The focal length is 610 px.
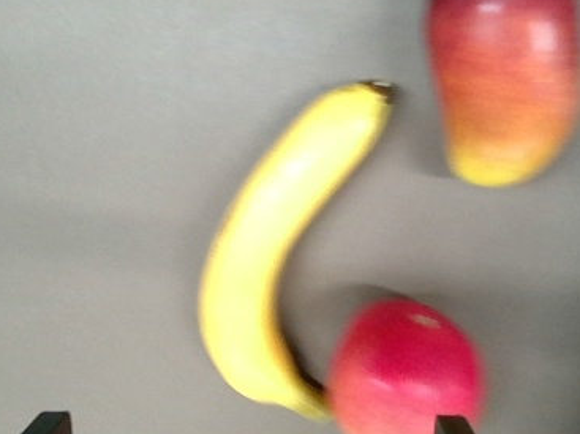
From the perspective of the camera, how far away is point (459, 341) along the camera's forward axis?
29.1 cm

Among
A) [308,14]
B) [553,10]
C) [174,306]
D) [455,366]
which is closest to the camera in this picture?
[553,10]

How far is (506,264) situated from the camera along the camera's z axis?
33.0cm

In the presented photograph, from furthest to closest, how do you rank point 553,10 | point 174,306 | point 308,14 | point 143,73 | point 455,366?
point 174,306
point 143,73
point 308,14
point 455,366
point 553,10

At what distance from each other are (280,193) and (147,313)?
13.0cm

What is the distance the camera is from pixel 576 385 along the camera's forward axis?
33.8 centimetres

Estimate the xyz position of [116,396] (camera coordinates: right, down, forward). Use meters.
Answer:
(-0.110, 0.115, 0.389)

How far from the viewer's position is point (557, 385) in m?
0.340

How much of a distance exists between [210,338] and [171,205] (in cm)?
8.0

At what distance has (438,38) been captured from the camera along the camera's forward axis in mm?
269

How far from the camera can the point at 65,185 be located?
361 mm

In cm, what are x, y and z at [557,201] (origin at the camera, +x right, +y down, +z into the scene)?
(13.9, -0.8, 31.8)

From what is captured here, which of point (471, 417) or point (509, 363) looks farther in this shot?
point (509, 363)

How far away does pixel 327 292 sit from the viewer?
35.0cm

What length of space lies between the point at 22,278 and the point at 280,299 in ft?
0.534

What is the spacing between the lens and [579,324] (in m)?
0.330

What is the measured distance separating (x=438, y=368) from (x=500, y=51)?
0.468 ft

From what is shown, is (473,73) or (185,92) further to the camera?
(185,92)

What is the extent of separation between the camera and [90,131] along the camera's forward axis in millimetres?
352

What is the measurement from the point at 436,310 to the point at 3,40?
0.949 ft

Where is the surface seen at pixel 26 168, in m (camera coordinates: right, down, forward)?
(-0.157, -0.029, 0.363)

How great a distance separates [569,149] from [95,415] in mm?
325

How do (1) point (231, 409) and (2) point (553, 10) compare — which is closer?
(2) point (553, 10)
